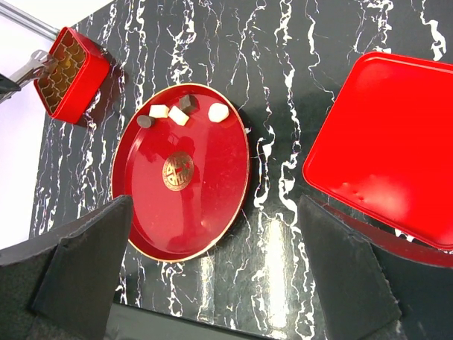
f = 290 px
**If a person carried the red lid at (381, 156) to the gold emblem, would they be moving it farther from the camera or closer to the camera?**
Farther.

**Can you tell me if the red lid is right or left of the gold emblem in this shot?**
Right.

